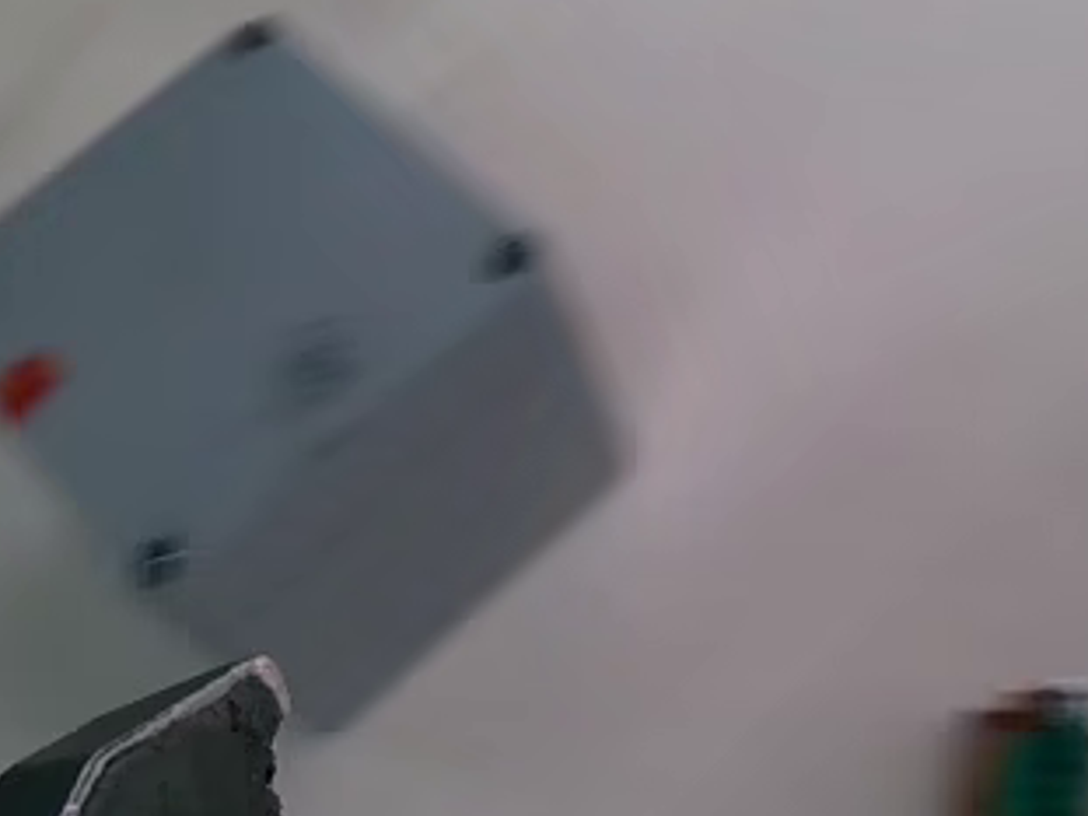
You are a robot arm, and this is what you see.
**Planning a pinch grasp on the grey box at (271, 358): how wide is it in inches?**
2.7

